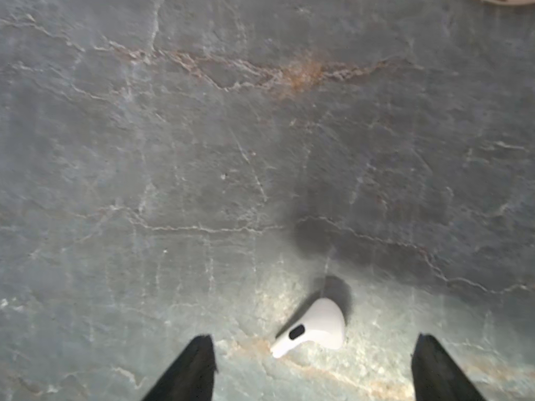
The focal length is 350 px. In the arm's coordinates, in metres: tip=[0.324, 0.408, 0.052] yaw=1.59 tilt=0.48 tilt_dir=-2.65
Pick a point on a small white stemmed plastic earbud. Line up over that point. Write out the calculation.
Small white stemmed plastic earbud: at (319, 326)
Going straight down, the gripper lands at: (327, 306)
Offset right in the picture: about -0.002 m
Offset up in the picture: about -0.005 m
Picture right, in the arm's axes = (cos(yaw), sin(yaw)) = (cos(1.59), sin(1.59)) = (-0.019, 1.000)
Picture up, in the arm's axes = (-sin(yaw), cos(yaw)) = (-1.000, -0.019)
Move = offset right * picture right + offset up * picture up = -0.002 * (-0.019, 1.000) + (-0.005) * (-1.000, -0.019) = (0.005, -0.002) m
Goal = tip + move = (0.324, 0.408) + (0.005, -0.002) = (0.329, 0.406) m
Distance to move = sqrt(0.005^2 + (-0.002)^2) = 0.005 m
Lined up before moving (within 0.02 m)? 0.005 < 0.02, so yes
